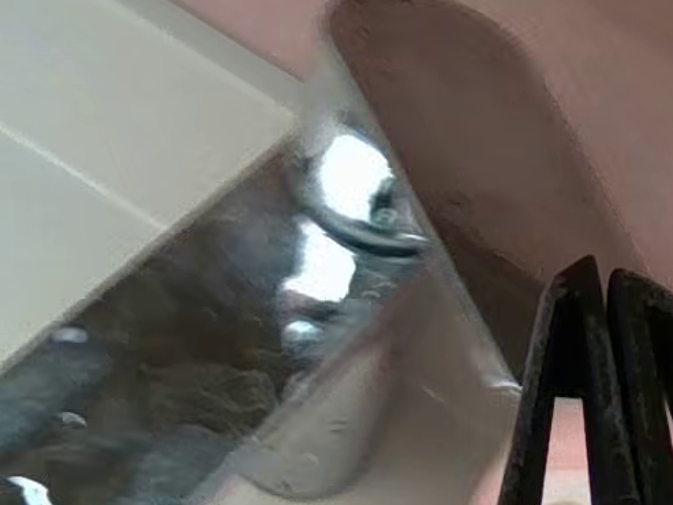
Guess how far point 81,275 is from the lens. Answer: 319 mm.
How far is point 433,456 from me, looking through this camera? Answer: 294 mm.
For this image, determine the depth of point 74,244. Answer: 326 mm.
